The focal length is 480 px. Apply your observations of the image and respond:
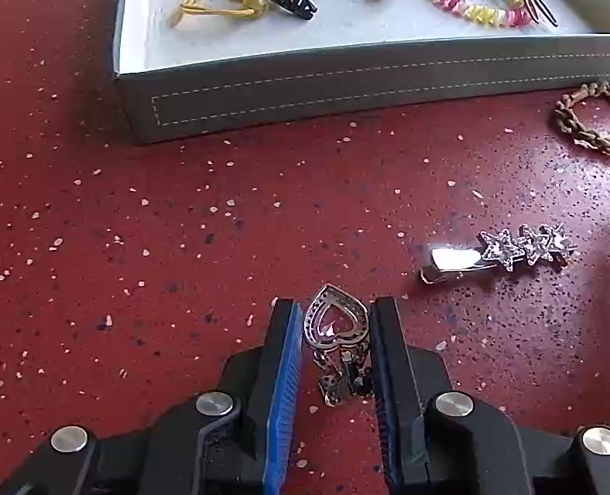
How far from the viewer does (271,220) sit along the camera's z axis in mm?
170

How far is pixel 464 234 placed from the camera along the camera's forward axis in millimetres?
168

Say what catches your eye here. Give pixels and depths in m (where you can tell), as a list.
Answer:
- grey tray (370, 104): 0.196 m
- silver star hair clip (525, 245): 0.156 m
- braided beige bracelet (602, 119)
- pink-and-yellow bead bracelet (474, 1)
- yellow hair tie (215, 5)
- silver heart earring (335, 319): 0.127 m

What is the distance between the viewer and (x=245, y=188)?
17.7 centimetres

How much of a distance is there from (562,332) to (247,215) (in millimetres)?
120

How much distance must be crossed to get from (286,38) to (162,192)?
10.4 cm

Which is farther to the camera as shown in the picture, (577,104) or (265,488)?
(577,104)

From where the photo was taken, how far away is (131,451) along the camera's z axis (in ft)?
0.240

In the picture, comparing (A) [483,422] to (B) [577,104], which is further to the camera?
(B) [577,104]

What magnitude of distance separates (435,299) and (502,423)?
0.086 meters

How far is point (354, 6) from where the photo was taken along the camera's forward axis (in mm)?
237

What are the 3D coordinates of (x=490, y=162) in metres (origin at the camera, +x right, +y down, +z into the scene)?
(0.077, -0.034, 0.187)

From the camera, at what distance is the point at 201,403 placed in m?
0.080

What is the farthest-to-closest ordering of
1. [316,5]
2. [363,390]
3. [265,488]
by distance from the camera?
1. [316,5]
2. [363,390]
3. [265,488]

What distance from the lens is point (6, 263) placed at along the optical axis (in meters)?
0.159

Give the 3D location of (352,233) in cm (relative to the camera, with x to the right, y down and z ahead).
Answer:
(1.7, -0.5, 16.8)

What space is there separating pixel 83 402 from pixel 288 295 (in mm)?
77

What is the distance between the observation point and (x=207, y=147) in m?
0.188
